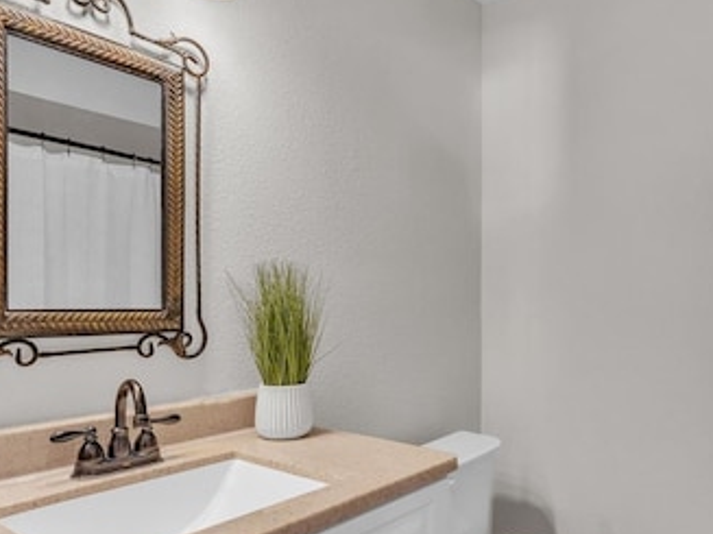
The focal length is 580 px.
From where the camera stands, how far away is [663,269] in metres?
1.77

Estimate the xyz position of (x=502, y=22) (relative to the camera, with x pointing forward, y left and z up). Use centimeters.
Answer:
(223, -58, 94)

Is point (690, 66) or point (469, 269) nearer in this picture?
point (690, 66)

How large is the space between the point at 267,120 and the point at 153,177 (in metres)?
0.35

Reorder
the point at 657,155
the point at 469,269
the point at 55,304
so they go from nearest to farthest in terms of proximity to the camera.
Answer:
the point at 55,304
the point at 657,155
the point at 469,269

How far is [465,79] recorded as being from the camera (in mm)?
2208

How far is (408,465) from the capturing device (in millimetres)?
1105

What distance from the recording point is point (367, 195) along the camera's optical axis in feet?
5.92

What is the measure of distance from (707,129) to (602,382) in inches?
34.7

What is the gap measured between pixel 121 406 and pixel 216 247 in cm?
43

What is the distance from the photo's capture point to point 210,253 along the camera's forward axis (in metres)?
1.42

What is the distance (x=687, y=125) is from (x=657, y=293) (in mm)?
543

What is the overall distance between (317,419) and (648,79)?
1.51 m

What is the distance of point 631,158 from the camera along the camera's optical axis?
186cm

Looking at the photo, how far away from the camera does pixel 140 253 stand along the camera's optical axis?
1.31 metres

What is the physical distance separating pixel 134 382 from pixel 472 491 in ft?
3.38

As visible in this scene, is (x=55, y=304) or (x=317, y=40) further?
(x=317, y=40)

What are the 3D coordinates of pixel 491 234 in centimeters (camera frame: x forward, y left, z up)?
(222, -54, 13)

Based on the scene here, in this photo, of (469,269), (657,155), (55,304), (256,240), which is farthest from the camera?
(469,269)

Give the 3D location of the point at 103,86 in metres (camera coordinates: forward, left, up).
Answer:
(1.27, 0.50, 0.36)

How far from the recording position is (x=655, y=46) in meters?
1.83

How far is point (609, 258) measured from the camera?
189cm
